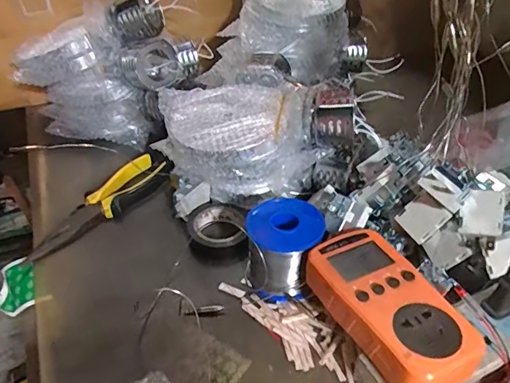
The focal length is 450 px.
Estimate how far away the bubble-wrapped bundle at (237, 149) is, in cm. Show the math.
Edges: (165, 153), (314, 153)
Actual span parallel to the image plane ≈ 15.2 cm
Span in the image = 314 - 165 = 149 px
Distance from the camera = focal length * actual span / span in the image = 450 * 15.2 / 149 = 45.9 cm
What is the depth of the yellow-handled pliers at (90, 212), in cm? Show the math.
Edges: (28, 261), (166, 156)
Actual span parallel to the image plane ≈ 18.4 cm
Span in the image = sqrt((166 - 28)^2 + (261 - 156)^2) = 173 px
Distance from the camera = focal length * actual span / span in the image = 450 * 18.4 / 173 = 47.9 cm
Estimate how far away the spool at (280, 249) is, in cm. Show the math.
Edges: (283, 197), (283, 301)
Actual span parallel to the image plane ≈ 9.1 cm
Span in the image = 301 - 197 = 104 px
Distance from the camera = focal length * actual span / span in the image = 450 * 9.1 / 104 = 39.4 cm
